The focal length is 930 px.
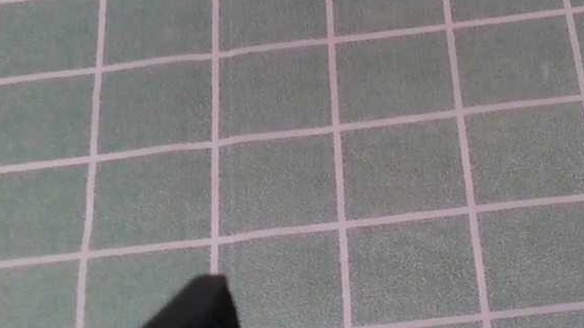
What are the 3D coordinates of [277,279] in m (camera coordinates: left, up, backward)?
(0.005, -0.041, -0.337)

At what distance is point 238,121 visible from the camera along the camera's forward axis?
1.196ft

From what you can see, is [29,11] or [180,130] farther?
[29,11]

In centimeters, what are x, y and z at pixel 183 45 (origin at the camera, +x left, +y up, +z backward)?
(4.3, 4.8, -38.3)

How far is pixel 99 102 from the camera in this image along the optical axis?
381 millimetres

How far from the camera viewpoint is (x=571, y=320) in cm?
30.9

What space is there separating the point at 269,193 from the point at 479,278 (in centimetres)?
8.4

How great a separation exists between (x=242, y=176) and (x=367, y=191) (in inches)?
1.89

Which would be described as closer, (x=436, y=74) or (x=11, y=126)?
(x=436, y=74)

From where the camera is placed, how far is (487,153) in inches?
13.31

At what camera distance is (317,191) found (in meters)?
0.35

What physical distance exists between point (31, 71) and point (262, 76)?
0.10 m

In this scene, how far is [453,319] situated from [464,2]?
0.13 meters

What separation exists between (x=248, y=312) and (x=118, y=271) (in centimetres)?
5.1

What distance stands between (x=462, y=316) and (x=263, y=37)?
138 mm

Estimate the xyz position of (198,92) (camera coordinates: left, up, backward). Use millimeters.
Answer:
(37, 29, -373)

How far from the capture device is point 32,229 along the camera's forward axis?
1.197 feet

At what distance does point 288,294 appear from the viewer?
0.33 m

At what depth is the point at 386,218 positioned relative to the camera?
1.105 feet

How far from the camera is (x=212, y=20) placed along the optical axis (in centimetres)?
38.5
